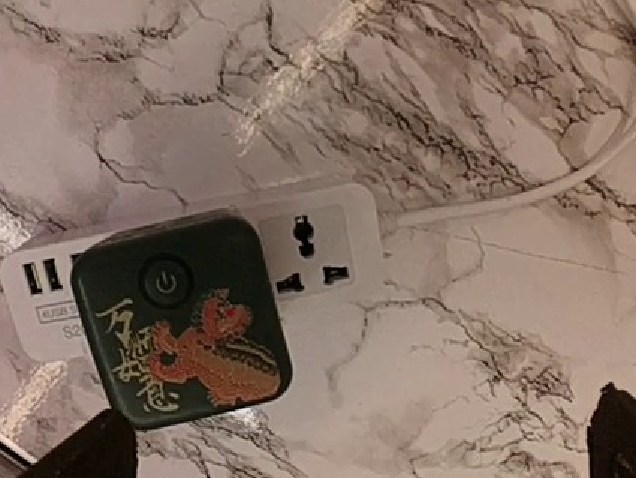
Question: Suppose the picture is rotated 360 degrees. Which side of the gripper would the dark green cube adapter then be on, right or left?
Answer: left

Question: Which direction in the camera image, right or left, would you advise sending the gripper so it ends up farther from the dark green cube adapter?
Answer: right

